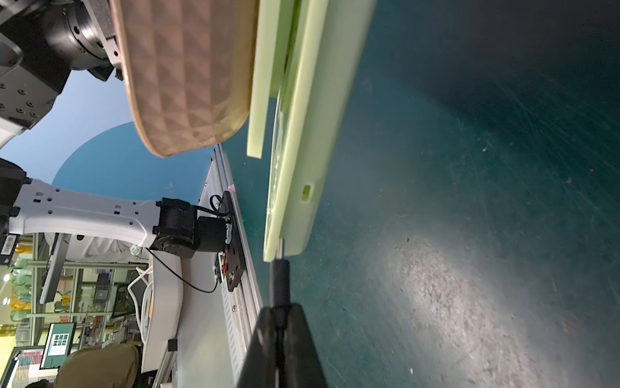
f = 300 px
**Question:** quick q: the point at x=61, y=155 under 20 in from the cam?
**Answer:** Nope.

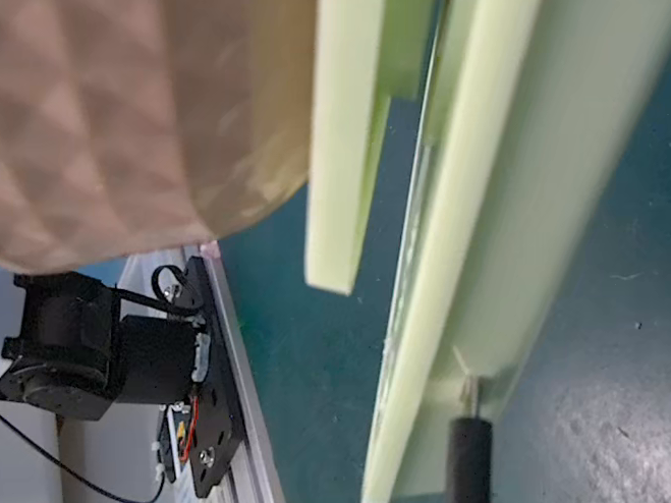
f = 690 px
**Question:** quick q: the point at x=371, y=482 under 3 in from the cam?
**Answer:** Nope.

